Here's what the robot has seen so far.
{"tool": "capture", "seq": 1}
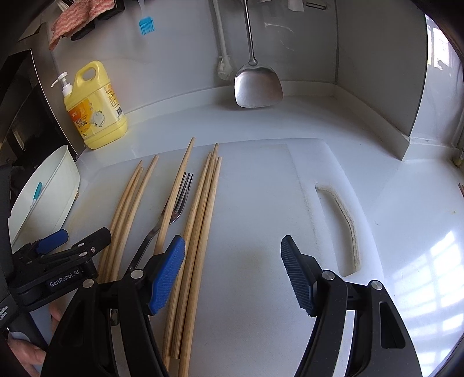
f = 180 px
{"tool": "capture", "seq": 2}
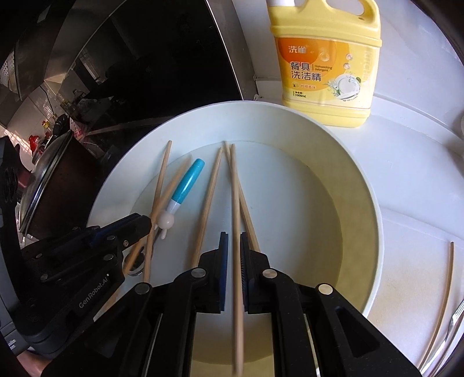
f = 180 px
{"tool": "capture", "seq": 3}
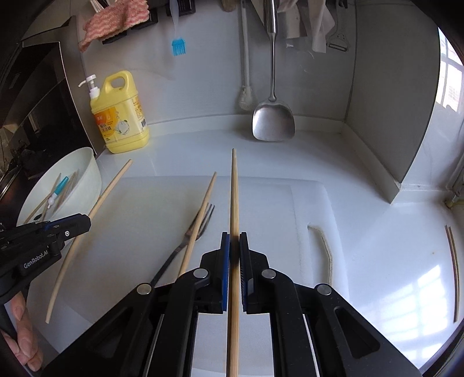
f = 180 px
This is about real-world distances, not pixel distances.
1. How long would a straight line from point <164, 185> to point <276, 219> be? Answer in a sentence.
The distance of point <164, 185> from point <276, 219> is about 19.2 cm.
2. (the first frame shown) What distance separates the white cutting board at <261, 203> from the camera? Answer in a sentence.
The distance from the camera to the white cutting board at <261, 203> is 16.6 cm.
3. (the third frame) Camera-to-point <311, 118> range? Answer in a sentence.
The distance between the lens and point <311, 118> is 40.3 cm.
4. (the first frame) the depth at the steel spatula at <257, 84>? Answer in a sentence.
The distance from the camera to the steel spatula at <257, 84> comes out to 28.9 cm.
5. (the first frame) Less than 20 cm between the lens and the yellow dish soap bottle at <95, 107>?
No.
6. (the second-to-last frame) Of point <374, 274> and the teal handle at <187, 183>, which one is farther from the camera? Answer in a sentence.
Comparing the teal handle at <187, 183> with point <374, 274>, the object at greater depth is the teal handle at <187, 183>.
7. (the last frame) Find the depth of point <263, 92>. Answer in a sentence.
The depth at point <263, 92> is 37.3 cm.
